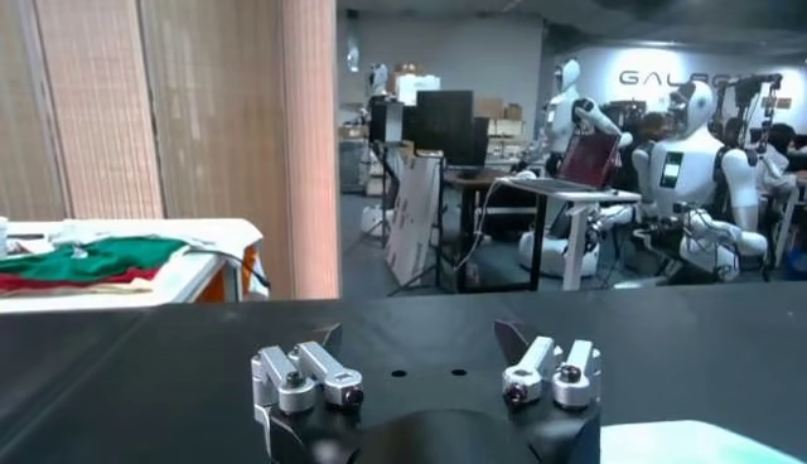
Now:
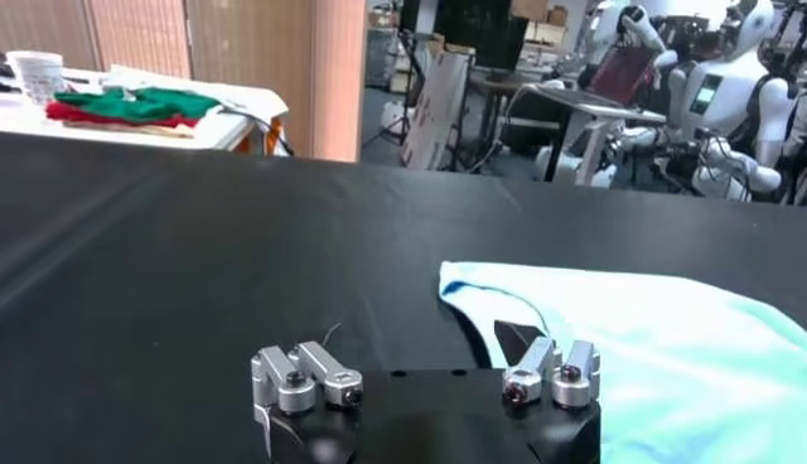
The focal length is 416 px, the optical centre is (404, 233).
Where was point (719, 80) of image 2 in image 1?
[680, 155]
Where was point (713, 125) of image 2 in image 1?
[687, 197]
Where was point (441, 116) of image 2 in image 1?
[421, 217]
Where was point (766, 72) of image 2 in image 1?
[721, 145]
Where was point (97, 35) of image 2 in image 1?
[69, 181]
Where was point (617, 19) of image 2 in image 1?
[570, 111]
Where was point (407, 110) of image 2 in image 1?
[386, 212]
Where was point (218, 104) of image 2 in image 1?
[184, 244]
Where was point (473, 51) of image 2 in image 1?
[442, 153]
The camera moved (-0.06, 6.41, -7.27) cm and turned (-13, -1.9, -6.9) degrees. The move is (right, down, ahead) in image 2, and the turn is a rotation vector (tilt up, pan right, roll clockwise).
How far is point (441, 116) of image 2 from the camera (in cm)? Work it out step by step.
Same point in image 1: (421, 217)
Lens distortion: small
With the camera's turn undone = (421, 217) rotated by (13, 1.9, 6.9) degrees = (443, 123)
Parallax in y = 123 - 116 = 7 px, too small to triangulate
Estimated depth ~ 264.5 cm
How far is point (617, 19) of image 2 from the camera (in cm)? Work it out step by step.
Same point in image 1: (570, 111)
Lens distortion: small
With the camera's turn undone = (570, 111) rotated by (13, 1.9, 6.9) degrees = (624, 22)
Parallax in x = 624 - 617 = 7 px, too small to triangulate
Estimated depth ~ 258.3 cm
